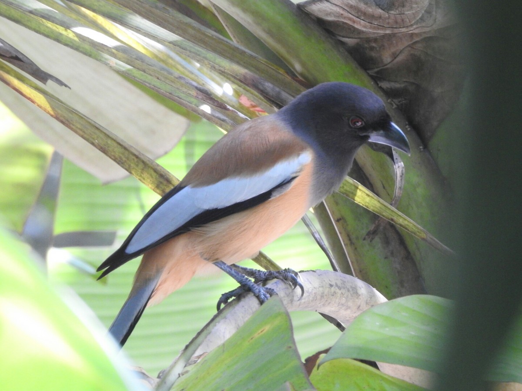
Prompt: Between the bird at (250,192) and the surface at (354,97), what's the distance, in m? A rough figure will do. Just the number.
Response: 0.09

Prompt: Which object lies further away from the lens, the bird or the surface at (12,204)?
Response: surface at (12,204)

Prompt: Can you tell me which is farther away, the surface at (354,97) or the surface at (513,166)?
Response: surface at (354,97)

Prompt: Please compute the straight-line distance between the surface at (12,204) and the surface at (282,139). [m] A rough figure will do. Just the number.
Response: 0.25

